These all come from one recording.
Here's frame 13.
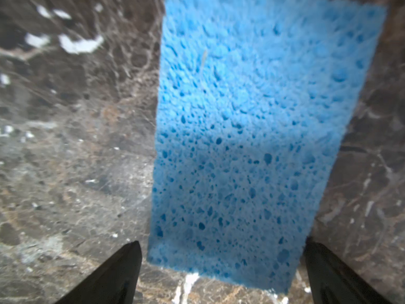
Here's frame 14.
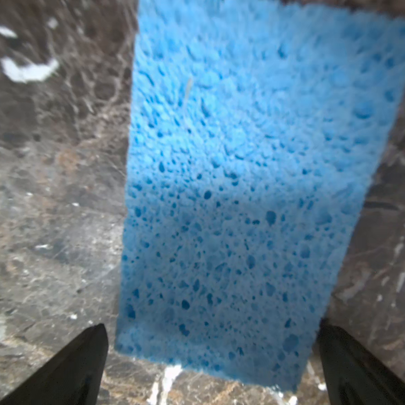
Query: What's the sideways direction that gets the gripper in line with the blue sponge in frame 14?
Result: right
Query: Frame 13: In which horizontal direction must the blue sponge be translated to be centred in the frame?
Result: left
